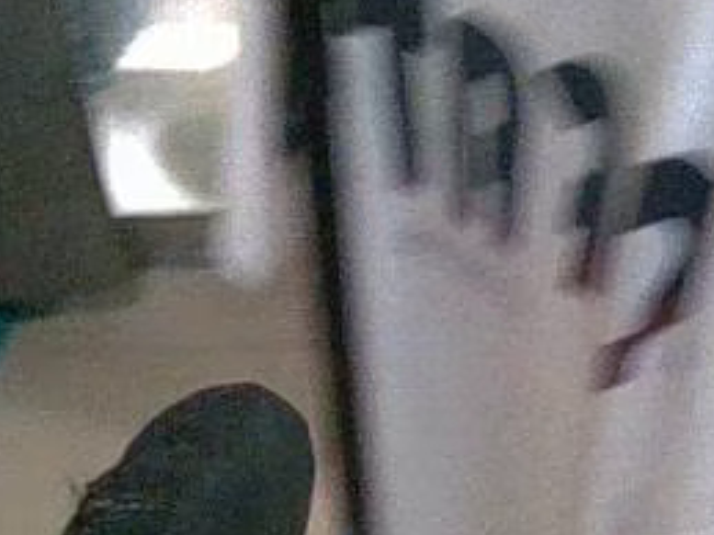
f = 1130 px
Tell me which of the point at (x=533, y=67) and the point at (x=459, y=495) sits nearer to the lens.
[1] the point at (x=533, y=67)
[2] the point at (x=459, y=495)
1
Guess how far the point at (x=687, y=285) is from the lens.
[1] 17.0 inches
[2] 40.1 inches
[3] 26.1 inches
1
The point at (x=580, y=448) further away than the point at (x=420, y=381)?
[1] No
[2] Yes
1
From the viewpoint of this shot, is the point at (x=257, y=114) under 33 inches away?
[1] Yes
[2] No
1
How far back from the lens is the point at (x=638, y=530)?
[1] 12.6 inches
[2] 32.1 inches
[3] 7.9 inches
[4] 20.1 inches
4
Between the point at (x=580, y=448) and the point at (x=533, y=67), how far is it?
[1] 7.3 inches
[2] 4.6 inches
1
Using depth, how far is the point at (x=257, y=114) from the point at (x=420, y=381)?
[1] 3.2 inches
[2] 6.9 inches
2
